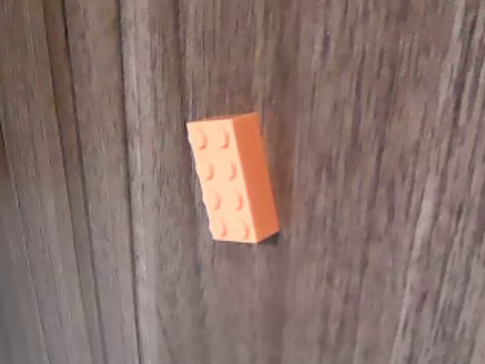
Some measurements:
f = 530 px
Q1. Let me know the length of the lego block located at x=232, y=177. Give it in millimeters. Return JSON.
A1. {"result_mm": 34}

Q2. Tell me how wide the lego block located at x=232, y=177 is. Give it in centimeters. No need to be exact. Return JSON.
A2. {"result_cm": 2}

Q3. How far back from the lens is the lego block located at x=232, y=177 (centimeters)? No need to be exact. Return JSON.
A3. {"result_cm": 14}

